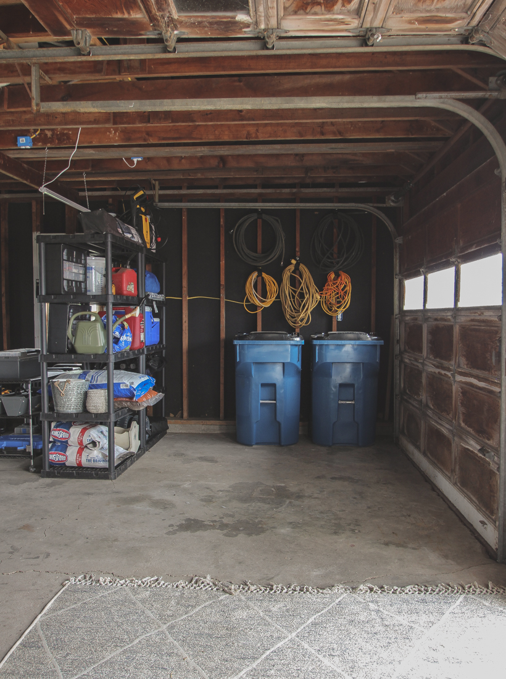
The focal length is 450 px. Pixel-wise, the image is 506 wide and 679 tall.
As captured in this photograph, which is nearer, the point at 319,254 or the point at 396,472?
the point at 396,472

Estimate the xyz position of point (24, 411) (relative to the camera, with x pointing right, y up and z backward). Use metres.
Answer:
(-2.07, -0.65, -4.04)

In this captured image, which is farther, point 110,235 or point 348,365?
point 348,365

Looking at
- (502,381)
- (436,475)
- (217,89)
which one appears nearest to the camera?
(502,381)

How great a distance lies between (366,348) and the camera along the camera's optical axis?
4336 mm

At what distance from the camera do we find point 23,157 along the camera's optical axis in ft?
13.0

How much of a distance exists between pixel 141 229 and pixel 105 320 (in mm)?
1229

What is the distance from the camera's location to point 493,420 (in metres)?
2.43

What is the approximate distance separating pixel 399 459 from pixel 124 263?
327cm

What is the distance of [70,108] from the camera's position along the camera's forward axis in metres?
2.64

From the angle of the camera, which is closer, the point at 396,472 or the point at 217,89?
the point at 217,89

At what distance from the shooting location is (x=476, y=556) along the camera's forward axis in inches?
93.1

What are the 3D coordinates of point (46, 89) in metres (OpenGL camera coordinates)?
(-1.39, 1.69, -3.01)

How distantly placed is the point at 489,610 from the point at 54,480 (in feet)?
10.1

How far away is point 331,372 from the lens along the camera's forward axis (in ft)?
14.3

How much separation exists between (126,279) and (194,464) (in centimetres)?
174

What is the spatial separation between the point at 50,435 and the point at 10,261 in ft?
8.47

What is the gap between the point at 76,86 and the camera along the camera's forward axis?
296cm

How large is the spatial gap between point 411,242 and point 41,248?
10.6ft

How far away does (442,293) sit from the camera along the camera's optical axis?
11.0ft

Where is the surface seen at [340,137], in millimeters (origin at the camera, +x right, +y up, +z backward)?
(660, 1519, -3342)

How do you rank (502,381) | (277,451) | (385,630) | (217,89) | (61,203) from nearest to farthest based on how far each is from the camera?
(385,630) < (502,381) < (217,89) < (277,451) < (61,203)

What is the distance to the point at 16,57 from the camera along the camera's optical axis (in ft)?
7.16
